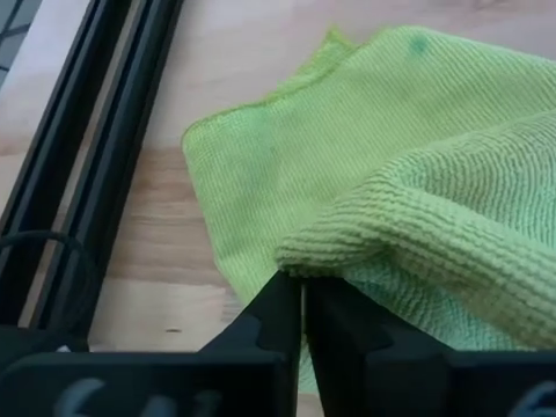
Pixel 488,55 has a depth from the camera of 158 millimetres.
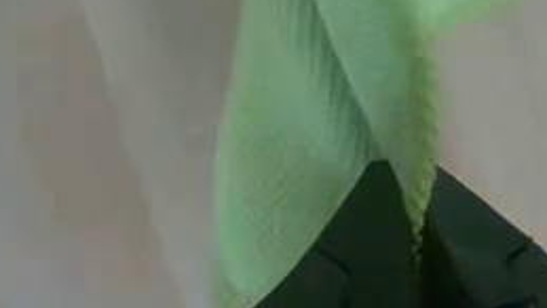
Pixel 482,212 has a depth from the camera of 85 millimetres.
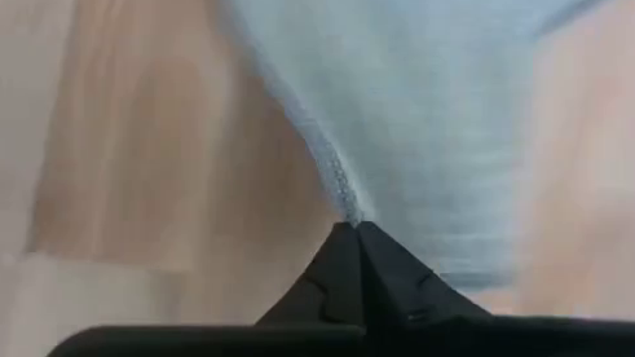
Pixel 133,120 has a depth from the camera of 112 millimetres.
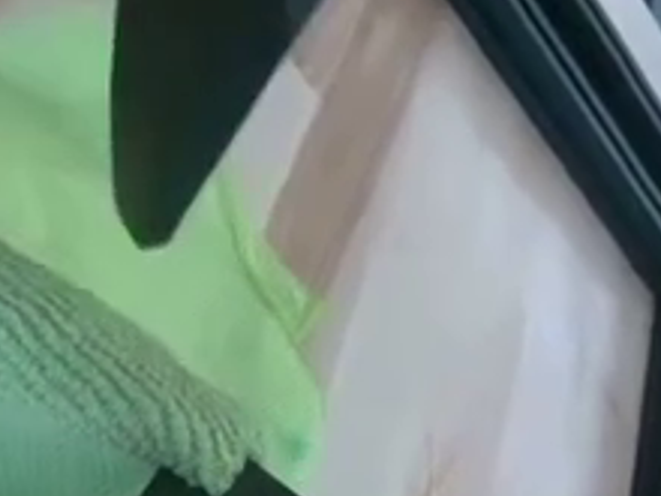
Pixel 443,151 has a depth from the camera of 391 millimetres.
